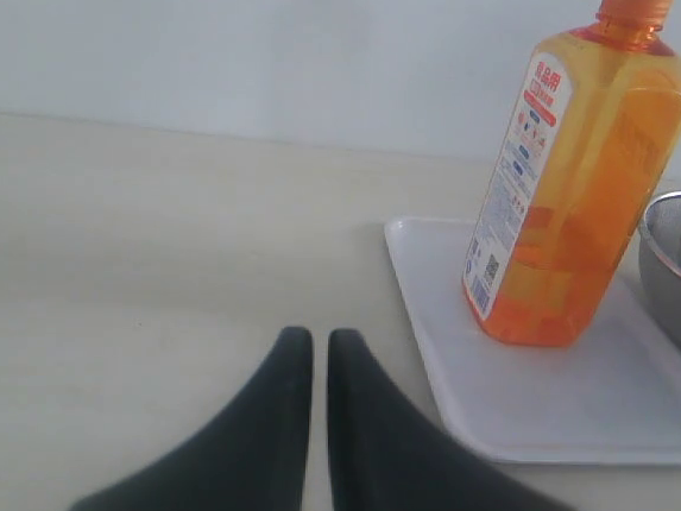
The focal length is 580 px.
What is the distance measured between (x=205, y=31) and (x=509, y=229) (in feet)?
1.282

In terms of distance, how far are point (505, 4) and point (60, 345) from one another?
0.517 metres

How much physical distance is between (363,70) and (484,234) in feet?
0.949

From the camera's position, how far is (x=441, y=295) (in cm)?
45.5

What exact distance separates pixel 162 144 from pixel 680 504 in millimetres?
539

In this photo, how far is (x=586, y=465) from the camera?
1.118ft

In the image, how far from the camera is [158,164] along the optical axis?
58.1 cm

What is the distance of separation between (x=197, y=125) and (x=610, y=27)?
45.1 cm

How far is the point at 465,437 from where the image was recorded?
1.123 feet

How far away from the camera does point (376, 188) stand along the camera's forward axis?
1.973 feet

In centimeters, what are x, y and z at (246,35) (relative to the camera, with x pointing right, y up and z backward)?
(-9.7, 22.9, -60.0)

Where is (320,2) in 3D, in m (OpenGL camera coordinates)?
(-0.020, 0.256, -0.586)

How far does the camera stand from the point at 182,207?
519 millimetres

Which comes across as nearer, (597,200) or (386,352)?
(597,200)

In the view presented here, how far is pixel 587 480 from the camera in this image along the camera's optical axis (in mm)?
332

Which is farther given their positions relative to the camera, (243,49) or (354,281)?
(243,49)

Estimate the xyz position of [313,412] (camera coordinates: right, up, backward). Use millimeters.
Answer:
(-5, -30, -112)

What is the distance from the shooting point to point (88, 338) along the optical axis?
1.213 ft

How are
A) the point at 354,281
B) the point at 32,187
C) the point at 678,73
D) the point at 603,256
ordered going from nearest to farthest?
the point at 678,73, the point at 603,256, the point at 354,281, the point at 32,187

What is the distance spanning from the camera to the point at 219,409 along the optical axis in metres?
0.338

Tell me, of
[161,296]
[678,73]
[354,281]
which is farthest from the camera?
[354,281]

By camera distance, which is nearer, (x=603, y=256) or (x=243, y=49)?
(x=603, y=256)

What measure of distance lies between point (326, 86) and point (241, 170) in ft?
0.446
